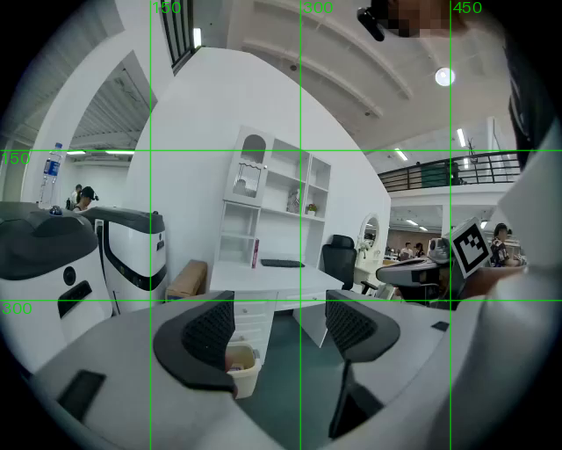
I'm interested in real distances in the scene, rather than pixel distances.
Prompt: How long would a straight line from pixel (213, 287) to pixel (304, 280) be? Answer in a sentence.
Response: In the real scene, pixel (213, 287) and pixel (304, 280) are separated by 0.663 metres, point to point.

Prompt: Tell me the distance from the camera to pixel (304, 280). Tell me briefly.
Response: Measured from the camera, pixel (304, 280) is 0.996 metres away.

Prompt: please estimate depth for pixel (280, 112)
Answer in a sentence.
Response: The distance from the camera to pixel (280, 112) comes out to 1.418 metres.

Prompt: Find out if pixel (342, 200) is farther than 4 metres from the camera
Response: No

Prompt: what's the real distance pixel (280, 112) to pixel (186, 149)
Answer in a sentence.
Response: A straight line from pixel (280, 112) to pixel (186, 149) would be 1.227 metres long.

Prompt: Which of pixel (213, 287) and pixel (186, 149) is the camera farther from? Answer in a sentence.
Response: Comparing pixel (213, 287) with pixel (186, 149), the object at greater depth is pixel (186, 149).

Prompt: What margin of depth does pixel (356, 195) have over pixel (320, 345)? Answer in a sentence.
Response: The front-to-back separation from pixel (320, 345) back to pixel (356, 195) is 0.903 metres.

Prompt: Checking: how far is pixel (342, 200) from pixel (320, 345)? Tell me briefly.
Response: distance from pixel (342, 200) to pixel (320, 345) is roughly 1.830 metres

